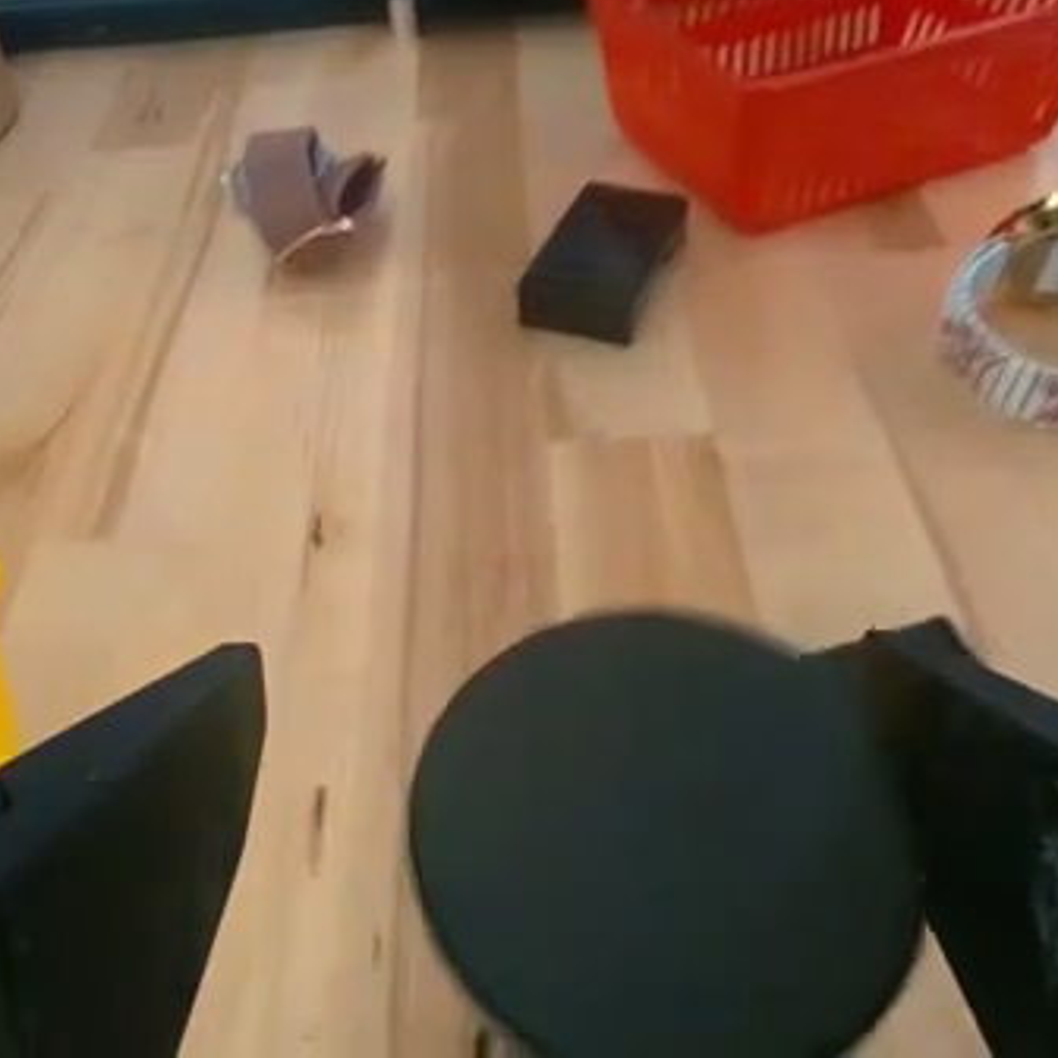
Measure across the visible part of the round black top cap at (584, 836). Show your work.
Real span: about 4.3 cm
Opposite edges: (410, 836), (902, 836)
Apparent span = 902 - 410 = 492 px
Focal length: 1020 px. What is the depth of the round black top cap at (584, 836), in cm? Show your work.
Depth = focal length * real span / apparent span = 1020 * 4.3 / 492 = 8.9 cm
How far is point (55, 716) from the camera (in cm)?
22.1
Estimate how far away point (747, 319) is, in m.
0.302
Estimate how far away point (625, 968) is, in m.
0.082
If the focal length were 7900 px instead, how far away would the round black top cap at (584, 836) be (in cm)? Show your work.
Depth = focal length * real span / apparent span = 7900 * 4.3 / 492 = 69.0 cm
